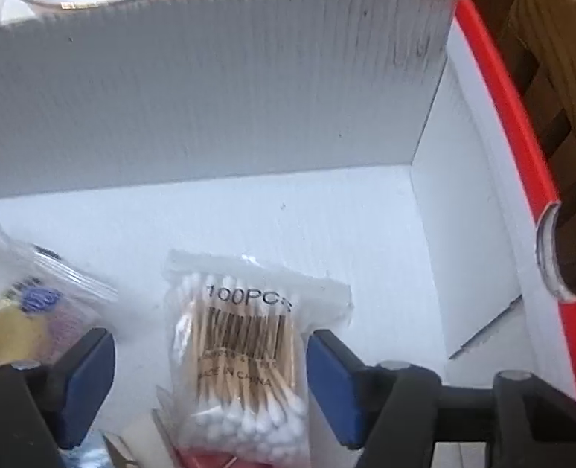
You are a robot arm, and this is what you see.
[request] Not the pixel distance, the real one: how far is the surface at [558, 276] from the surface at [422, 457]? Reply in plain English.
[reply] It's about 9.7 cm.
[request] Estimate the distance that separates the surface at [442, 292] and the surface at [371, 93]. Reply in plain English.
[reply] Best guess: 9.0 cm.
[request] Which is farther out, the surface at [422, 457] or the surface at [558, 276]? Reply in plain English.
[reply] It would be the surface at [558, 276].
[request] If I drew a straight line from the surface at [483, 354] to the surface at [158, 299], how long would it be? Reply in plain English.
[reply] Around 13.8 cm, point to point.
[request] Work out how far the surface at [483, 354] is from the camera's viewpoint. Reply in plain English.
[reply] About 18.9 cm from the camera.
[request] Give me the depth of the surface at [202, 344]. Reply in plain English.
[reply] Roughly 19.9 cm from the viewpoint.
